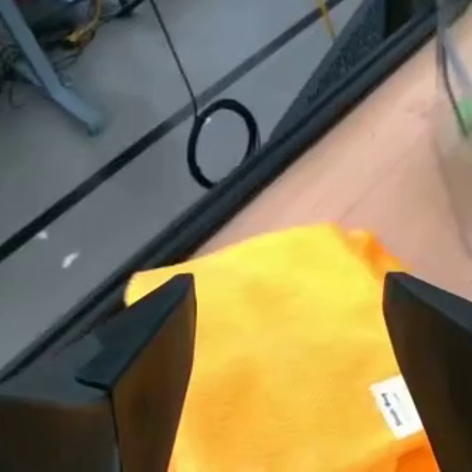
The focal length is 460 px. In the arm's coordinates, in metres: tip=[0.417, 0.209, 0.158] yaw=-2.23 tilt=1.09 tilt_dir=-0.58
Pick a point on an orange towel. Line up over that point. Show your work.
Orange towel: pixel (285, 408)
Going straight down, the gripper lands at: (311, 448)
Offset right in the image ≈ -0.009 m
Offset up in the image ≈ 0.017 m
Image right, in the arm's axes = (cos(yaw), sin(yaw)) = (cos(-2.23), sin(-2.23)) = (-0.612, -0.790)
Image up, in the arm's axes = (-sin(yaw), cos(yaw)) = (0.790, -0.612)
Move = offset right * image right + offset up * image up = -0.009 * (-0.612, -0.790) + 0.017 * (0.790, -0.612) = (0.019, -0.003) m
New position = tip + move = (0.417, 0.209) + (0.019, -0.003) = (0.436, 0.206) m
Distance to move = sqrt(0.019^2 + (-0.003)^2) = 0.019 m
Lined up before the move (within 0.02 m)? 0.019 < 0.02, so yes
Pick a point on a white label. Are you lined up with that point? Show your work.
White label: pixel (391, 393)
Going straight down, the gripper lands at: (311, 448)
Offset right in the image ≈ 0.040 m
Offset up in the image ≈ 0.026 m
Image right, in the arm's axes = (cos(yaw), sin(yaw)) = (cos(-2.23), sin(-2.23)) = (-0.612, -0.790)
Image up, in the arm's axes = (-sin(yaw), cos(yaw)) = (0.790, -0.612)
Move = offset right * image right + offset up * image up = 0.040 * (-0.612, -0.790) + 0.026 * (0.790, -0.612) = (-0.004, -0.048) m
New position = tip + move = (0.417, 0.209) + (-0.004, -0.048) = (0.413, 0.161) m
Distance to move = sqrt((-0.004)^2 + (-0.048)^2) = 0.048 m
Lined up (within 0.02 m)? 0.048 >= 0.02, so no
